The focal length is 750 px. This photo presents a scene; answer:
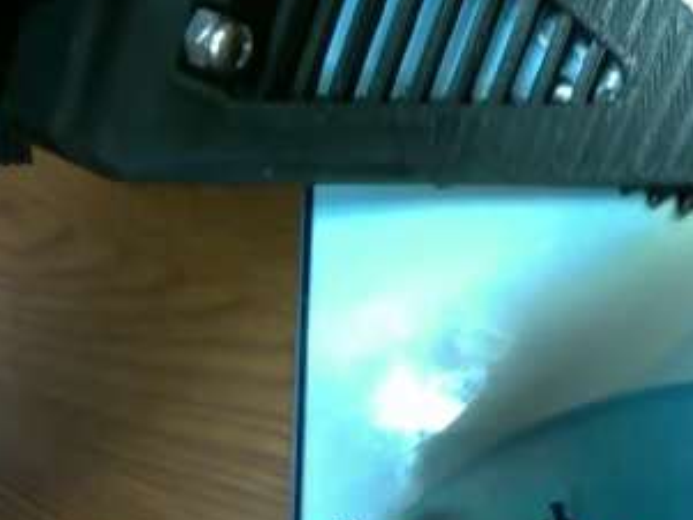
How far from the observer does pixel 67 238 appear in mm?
379

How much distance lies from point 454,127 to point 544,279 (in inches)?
1.05

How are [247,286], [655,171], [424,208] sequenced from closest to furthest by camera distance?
[655,171] < [424,208] < [247,286]

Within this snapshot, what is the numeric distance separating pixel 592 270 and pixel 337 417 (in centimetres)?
4.3

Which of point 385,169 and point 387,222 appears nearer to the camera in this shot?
point 385,169

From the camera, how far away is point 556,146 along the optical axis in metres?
0.083

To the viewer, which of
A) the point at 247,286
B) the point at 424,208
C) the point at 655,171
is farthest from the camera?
the point at 247,286

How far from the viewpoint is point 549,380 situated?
9.9cm

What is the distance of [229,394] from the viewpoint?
0.338 meters

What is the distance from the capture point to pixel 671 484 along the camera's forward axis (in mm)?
94

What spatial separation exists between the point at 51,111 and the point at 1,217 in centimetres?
33.3

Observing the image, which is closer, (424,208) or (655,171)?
(655,171)

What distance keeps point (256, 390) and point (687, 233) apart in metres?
0.263

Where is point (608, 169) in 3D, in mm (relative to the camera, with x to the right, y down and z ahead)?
(30, -11, 82)

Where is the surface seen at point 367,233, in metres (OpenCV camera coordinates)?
(0.003, -0.004, 0.107)

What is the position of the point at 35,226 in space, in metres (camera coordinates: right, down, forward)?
(-0.143, -0.015, 0.386)

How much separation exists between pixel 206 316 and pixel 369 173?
27.2 centimetres

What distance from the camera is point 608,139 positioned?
0.269 feet

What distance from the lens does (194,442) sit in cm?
34.0

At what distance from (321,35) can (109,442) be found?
30.7 cm

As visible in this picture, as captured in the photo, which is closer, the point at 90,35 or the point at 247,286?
the point at 90,35

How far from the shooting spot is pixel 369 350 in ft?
0.354

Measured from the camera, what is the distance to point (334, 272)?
0.359 feet
